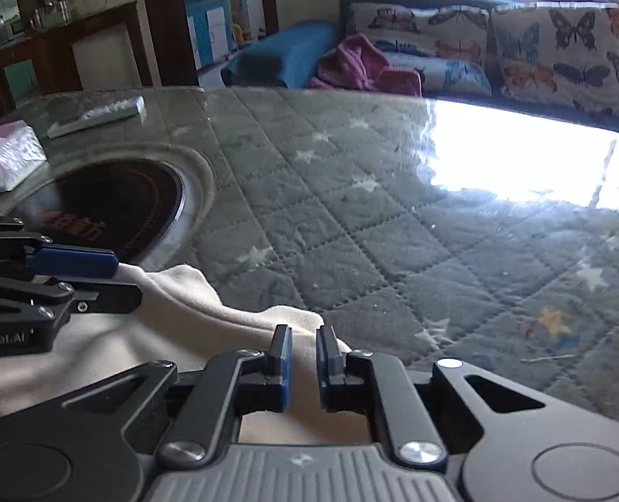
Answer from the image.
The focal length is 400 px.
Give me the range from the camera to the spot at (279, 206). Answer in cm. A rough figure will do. Roughly 31 cm.
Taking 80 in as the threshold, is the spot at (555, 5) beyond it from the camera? No.
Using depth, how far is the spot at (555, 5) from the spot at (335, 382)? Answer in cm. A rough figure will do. Roughly 179 cm.
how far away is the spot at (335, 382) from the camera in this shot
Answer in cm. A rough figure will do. Roughly 9 cm.
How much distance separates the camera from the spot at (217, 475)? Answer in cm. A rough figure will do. Roughly 5 cm.
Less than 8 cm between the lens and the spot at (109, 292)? No.
